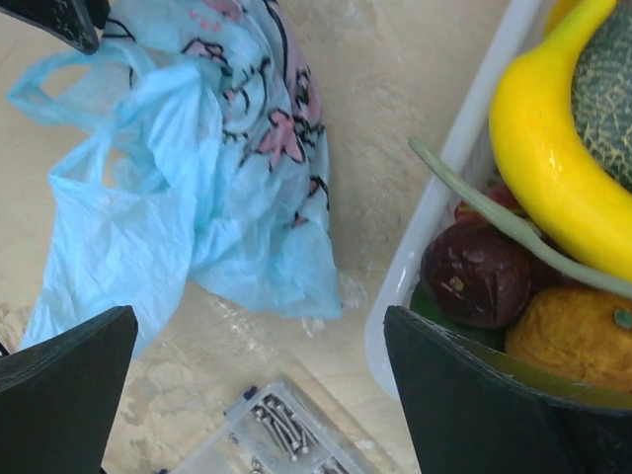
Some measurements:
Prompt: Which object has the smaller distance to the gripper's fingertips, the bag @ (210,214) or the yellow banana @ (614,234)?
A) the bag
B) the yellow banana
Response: A

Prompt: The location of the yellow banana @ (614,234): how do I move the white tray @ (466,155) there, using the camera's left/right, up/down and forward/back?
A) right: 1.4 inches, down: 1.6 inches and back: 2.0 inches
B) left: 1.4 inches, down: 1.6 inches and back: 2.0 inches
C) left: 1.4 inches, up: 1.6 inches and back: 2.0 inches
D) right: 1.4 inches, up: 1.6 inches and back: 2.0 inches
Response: A

